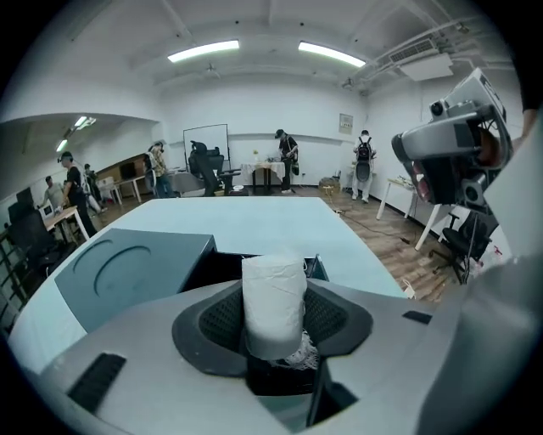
Question: does the dark open box @ (223, 265) sit closer to the lens than point (178, 190) does
(yes/no)
Answer: Yes

Question: Next, the distance between the dark open box @ (223, 265) and point (209, 179). No need to be exact.
Answer: From the dark open box @ (223, 265) to point (209, 179) it is 152cm.

Question: please estimate depth for point (297, 182)
No need to be exact.
Answer: The distance from the camera to point (297, 182) is 359cm.

